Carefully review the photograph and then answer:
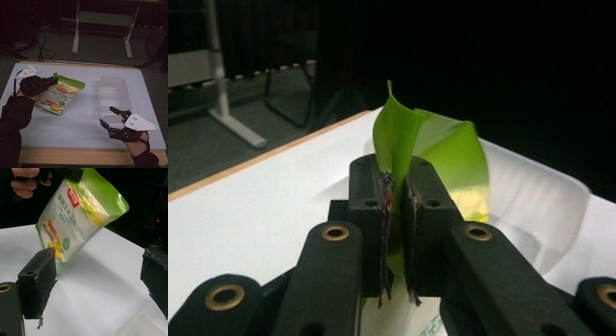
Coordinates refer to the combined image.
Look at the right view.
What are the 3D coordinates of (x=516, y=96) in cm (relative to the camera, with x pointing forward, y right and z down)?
(106.5, 38.7, -22.5)

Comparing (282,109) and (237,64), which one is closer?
(282,109)

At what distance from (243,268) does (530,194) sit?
35.0cm

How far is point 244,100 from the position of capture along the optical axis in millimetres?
2029

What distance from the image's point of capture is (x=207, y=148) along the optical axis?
1536 millimetres

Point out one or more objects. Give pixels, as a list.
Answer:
- clear tray [533, 200]

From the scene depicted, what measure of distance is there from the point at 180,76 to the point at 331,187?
4.948 ft

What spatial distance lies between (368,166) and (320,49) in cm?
156.4

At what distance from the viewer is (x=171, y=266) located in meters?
0.30

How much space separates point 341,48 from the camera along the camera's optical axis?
145.1cm

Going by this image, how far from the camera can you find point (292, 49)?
1.73m

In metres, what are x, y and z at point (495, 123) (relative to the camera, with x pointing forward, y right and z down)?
(1.138, 0.345, -0.151)

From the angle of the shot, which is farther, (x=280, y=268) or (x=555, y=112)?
(x=555, y=112)

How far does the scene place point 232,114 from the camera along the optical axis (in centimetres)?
186.5

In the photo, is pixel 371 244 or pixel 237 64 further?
pixel 237 64

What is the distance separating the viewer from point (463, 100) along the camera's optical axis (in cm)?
119.2

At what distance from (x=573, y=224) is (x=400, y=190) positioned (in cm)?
31.8

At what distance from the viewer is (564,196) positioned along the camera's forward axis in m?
0.40
